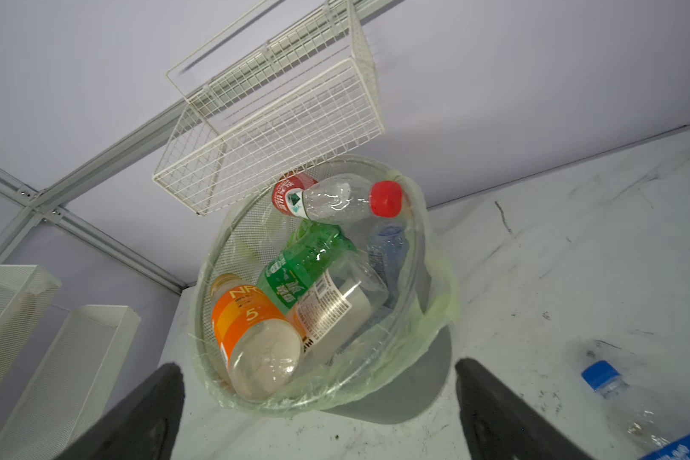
**How far should you strafe to line up with the bottle at x=258, y=340?**
4.3 centimetres left

**Robot, how far forward along the gripper's axis is the bottle at x=258, y=340 from your fingertips?**
9.9 centimetres

